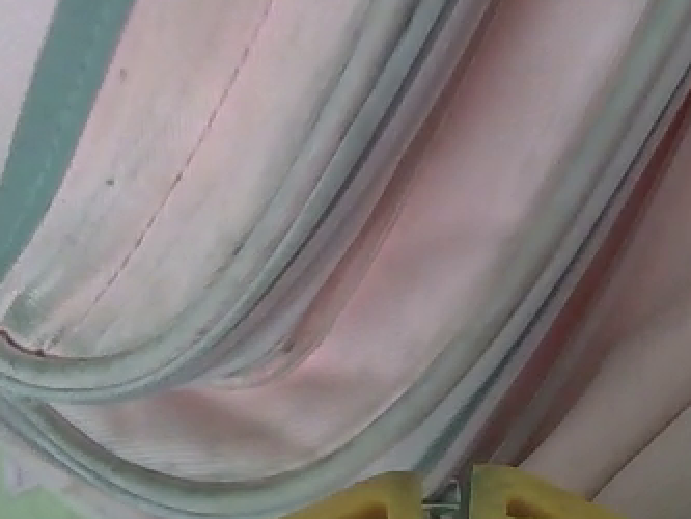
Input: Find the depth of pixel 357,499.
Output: 3.3 inches
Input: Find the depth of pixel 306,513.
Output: 3.3 inches
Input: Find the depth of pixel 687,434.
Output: 5.2 inches
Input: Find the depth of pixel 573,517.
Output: 3.1 inches
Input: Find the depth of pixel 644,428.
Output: 5.3 inches
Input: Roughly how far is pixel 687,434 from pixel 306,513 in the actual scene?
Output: 3.1 inches
